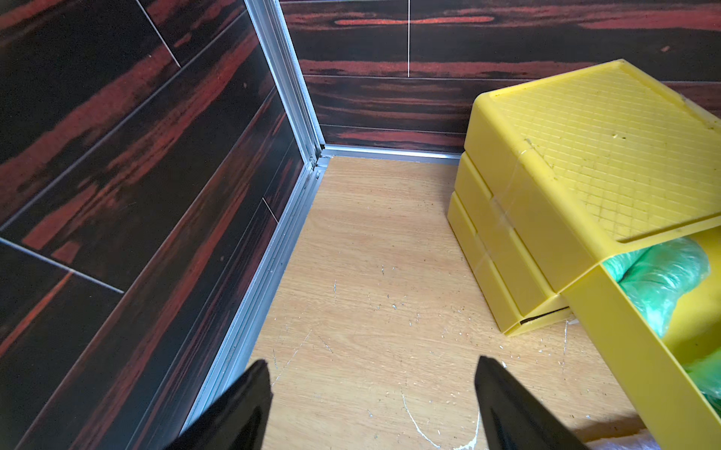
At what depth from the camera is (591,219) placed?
19.5 centimetres

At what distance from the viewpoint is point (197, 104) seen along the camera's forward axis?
33.0 cm

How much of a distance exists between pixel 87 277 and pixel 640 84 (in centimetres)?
59.9

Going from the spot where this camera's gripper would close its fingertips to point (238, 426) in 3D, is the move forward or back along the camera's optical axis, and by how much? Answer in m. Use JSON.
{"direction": "back", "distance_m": 0.023}

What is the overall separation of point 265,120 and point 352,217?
0.752 feet

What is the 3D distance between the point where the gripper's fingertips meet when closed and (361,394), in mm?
291

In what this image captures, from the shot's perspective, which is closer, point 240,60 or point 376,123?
point 240,60

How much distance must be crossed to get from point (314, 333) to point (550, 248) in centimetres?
32.3

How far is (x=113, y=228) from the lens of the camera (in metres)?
0.26

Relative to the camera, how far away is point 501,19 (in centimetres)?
34.3

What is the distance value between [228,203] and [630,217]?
47.3 cm

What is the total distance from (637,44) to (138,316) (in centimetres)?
70.8

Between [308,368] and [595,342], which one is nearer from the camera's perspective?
[595,342]

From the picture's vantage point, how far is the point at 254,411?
0.268ft

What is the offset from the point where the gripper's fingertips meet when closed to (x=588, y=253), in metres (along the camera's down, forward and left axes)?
(-0.032, 0.097, -0.166)

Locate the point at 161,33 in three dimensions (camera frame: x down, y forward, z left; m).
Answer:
(-0.200, 0.278, 0.229)

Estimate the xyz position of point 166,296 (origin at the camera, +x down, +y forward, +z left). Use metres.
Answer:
(0.083, 0.322, 0.259)

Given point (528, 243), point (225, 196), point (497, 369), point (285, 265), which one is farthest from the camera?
point (285, 265)

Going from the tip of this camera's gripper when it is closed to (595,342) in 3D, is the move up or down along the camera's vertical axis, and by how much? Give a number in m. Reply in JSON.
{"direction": "down", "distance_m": 0.041}

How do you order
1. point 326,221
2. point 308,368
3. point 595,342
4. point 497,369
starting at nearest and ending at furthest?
point 497,369
point 595,342
point 308,368
point 326,221

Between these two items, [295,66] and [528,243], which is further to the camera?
[295,66]

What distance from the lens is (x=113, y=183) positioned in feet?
0.84

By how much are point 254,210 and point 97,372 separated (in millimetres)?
274

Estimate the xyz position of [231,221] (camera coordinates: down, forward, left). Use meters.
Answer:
(-0.010, 0.412, 0.225)

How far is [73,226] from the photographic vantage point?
23.0 cm

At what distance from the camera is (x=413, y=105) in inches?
19.15

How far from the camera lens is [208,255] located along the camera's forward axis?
37.7cm
